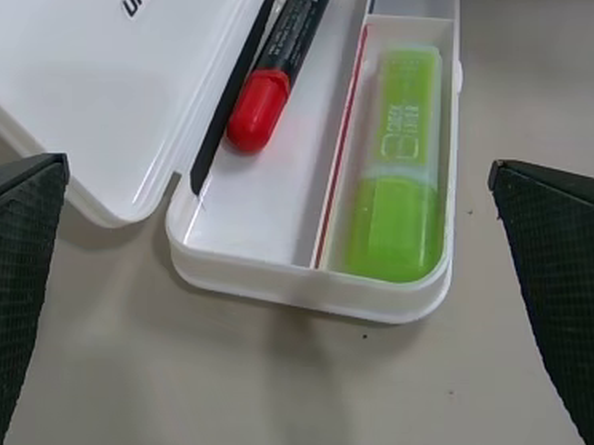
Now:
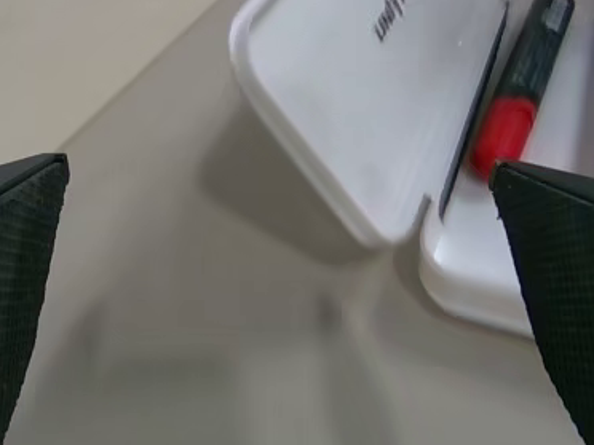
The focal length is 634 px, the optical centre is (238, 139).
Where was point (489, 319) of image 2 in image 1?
[234, 289]
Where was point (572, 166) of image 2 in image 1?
[322, 133]
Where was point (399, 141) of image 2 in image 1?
[149, 119]
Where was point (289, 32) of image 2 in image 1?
[10, 13]
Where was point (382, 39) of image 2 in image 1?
[132, 15]
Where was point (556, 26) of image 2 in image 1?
out of view
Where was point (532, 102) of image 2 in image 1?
[286, 73]
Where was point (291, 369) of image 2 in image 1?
[39, 362]
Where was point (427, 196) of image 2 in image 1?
[176, 174]
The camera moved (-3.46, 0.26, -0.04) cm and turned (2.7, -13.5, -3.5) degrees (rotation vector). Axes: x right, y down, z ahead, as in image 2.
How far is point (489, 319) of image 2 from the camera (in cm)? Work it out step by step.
Match in image 1: (234, 289)
Lens distortion: small
Without the rotation = (234, 289) rotated by (-2.7, 13.5, 3.5) degrees = (376, 329)
Disparity in x = 376 - 489 = -113 px
Pixels from centre = 376 - 238 = 138 px
Depth = (focal length * move right - pixels from centre * move ahead) / disparity = (634 * (-3.46) - 138 * (-0.04)) / (-113) = (-2193.64 - (-5.52)) / (-113) = -2188.12 / (-113) = 19.4 cm
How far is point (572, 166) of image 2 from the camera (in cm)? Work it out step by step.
Match in image 1: (322, 133)
Lens distortion: small
Without the rotation = (322, 133) rotated by (-2.7, 13.5, 3.5) degrees = (481, 174)
Disparity in x = 481 - 572 = -91 px
Pixels from centre = 481 - 238 = 243 px
Depth = (focal length * move right - pixels from centre * move ahead) / disparity = (634 * (-3.46) - 243 * (-0.04)) / (-91) = (-2193.64 - (-9.72)) / (-91) = -2183.92 / (-91) = 24.0 cm
